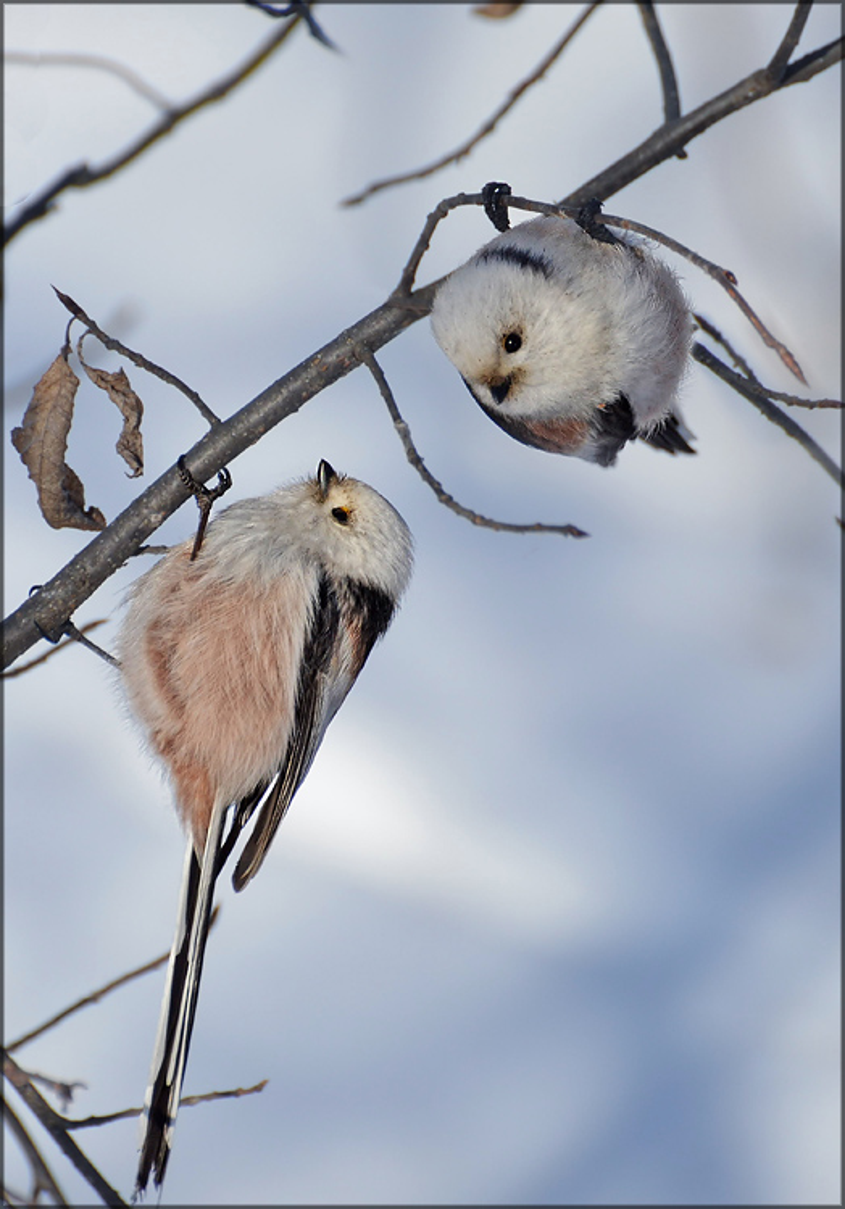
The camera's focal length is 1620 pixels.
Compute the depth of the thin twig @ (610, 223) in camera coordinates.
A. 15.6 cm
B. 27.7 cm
B. 27.7 cm
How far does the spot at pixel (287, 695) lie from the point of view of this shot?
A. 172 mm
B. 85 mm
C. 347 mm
C. 347 mm
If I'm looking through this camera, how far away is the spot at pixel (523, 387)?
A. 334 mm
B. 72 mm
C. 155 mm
A. 334 mm
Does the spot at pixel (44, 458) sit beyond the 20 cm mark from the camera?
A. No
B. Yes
B. Yes
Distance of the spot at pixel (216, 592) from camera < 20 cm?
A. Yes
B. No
B. No
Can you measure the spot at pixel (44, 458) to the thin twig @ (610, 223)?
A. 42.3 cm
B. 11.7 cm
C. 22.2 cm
B. 11.7 cm
